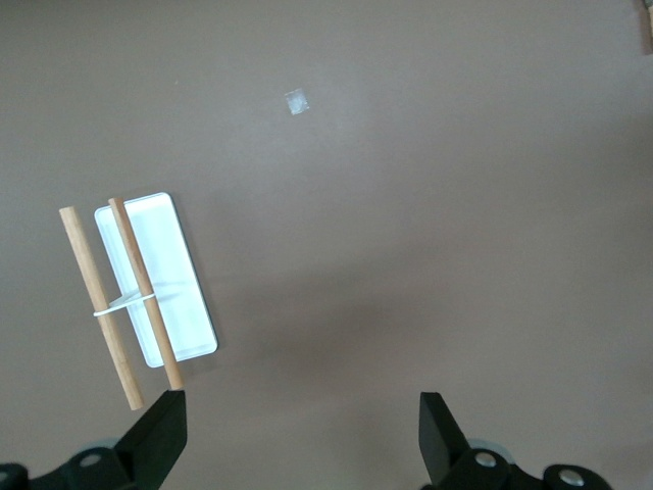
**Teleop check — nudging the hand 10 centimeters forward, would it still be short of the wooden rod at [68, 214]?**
yes

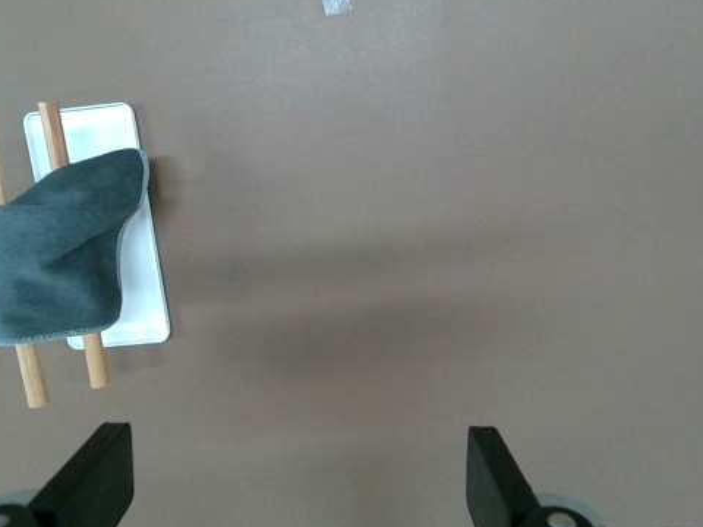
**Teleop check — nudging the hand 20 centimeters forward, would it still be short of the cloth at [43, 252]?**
yes

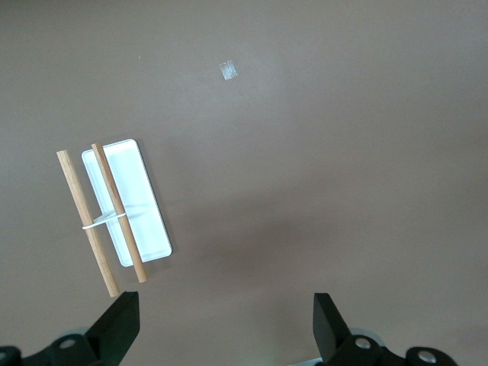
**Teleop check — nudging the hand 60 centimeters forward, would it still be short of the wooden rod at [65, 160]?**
no

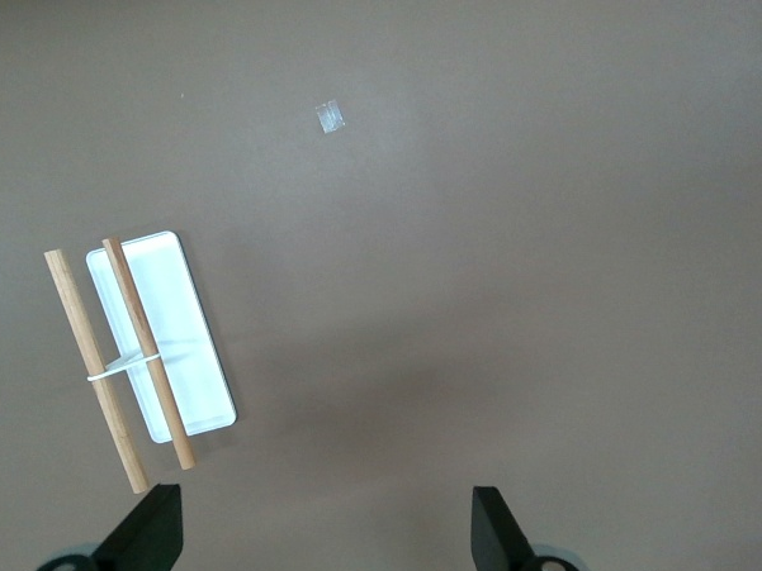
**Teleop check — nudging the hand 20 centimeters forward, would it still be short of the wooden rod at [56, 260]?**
yes

